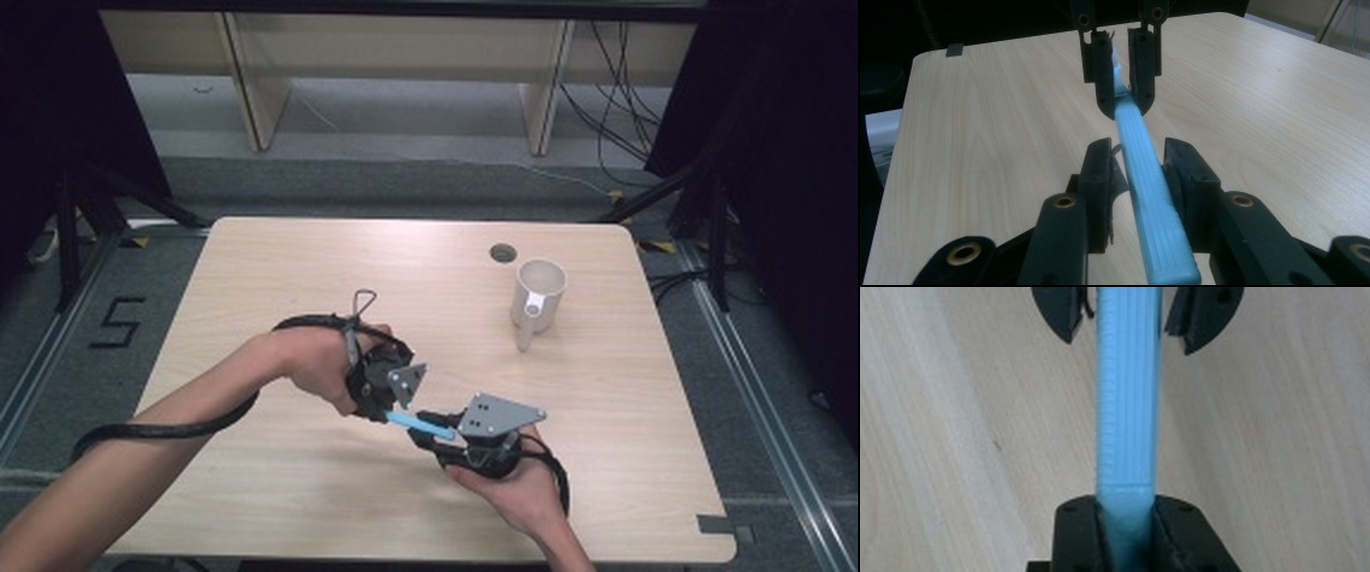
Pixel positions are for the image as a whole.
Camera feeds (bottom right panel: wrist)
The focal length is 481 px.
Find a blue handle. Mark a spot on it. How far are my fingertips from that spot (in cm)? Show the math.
Where the fingertips would meet: pixel (1126, 533), depth ≈ 11.4 cm
Blue handle: pixel (1126, 391), depth ≈ 8.3 cm
Ahead = object depth - fingertip depth = 8.3 - 11.4 = -3.1 cm
Right of the fingertips ≈ -0.3 cm
Down from the fingertips ≈ -2.6 cm
Total distance = √(ahead² + right² + down²) = √((-3.1)² + (-0.3)² + (-2.6)²) = 4.1 cm
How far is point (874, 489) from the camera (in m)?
0.19
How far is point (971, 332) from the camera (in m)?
0.18
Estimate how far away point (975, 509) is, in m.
0.18
